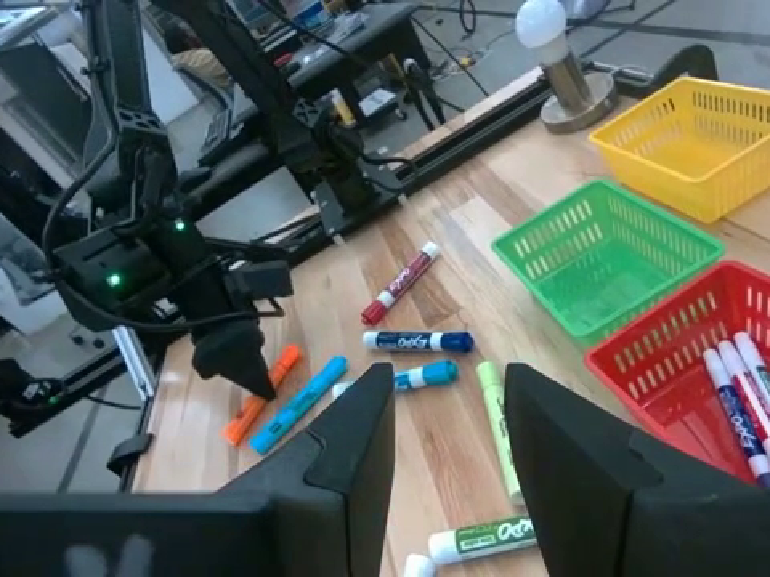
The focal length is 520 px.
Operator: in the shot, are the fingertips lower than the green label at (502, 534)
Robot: No.
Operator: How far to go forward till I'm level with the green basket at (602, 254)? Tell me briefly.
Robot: The green basket is 35.1 cm ahead.
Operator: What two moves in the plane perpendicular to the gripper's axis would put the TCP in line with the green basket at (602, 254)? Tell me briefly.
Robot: Shift 17.0 cm to the right and 7.6 cm down.
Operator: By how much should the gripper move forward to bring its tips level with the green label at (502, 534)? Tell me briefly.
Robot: 14.1 cm along the approach axis.
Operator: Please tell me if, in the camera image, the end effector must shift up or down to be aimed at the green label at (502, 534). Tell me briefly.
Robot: In the picture, down.
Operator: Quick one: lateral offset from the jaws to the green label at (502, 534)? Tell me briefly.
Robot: About 5.1 cm to the right.
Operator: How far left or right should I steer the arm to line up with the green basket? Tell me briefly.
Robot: 17.0 cm to the right, approximately.
